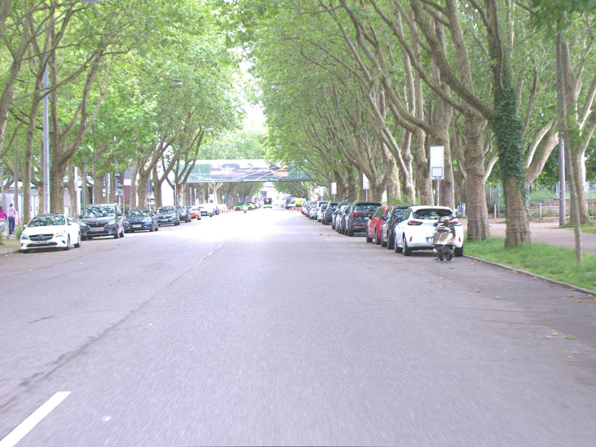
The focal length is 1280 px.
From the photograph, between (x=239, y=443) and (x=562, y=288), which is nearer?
(x=239, y=443)

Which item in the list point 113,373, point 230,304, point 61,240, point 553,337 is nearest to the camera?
point 113,373

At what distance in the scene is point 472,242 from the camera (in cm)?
3663

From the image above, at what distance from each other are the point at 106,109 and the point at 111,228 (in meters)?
20.0

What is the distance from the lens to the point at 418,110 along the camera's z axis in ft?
199

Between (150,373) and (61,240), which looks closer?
(150,373)

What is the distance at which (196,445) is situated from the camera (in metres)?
8.03

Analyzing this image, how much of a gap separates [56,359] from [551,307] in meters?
9.32

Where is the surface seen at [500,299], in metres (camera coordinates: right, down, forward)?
(3.33, 1.23, 20.98)

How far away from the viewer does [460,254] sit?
32.7m

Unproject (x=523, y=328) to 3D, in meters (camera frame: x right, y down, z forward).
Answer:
(2.80, 1.30, 15.90)

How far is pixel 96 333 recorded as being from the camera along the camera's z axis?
48.8 ft

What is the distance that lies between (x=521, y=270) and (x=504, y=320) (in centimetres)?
1238

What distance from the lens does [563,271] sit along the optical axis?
27.5m

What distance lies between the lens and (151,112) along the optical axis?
7807cm

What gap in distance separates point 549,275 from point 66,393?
18.3 meters

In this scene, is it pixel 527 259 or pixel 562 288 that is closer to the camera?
pixel 562 288

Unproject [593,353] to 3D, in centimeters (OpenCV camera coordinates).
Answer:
(308, 134, 1333)

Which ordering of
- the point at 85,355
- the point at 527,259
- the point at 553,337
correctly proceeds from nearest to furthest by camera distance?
the point at 85,355, the point at 553,337, the point at 527,259

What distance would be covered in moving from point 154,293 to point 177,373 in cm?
982

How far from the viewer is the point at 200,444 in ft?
26.3

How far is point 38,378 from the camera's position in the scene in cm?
1090

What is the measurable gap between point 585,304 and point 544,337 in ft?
17.8
